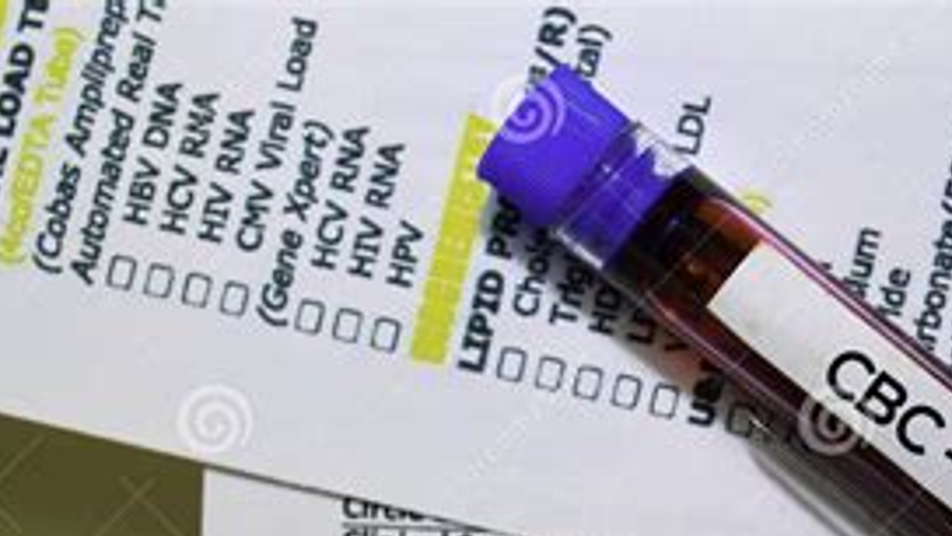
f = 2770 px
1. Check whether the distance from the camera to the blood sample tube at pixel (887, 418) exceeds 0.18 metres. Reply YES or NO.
YES
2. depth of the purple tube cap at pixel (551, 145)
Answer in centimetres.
The purple tube cap at pixel (551, 145) sits about 23.5 centimetres away.
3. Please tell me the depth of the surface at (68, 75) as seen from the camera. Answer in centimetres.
Looks like 24.4 centimetres.
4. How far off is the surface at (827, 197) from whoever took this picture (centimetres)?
I'd say 24.0 centimetres.
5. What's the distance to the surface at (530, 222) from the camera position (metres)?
Looks like 0.242 metres.
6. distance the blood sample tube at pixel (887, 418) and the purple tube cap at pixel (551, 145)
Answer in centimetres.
~3.7 centimetres
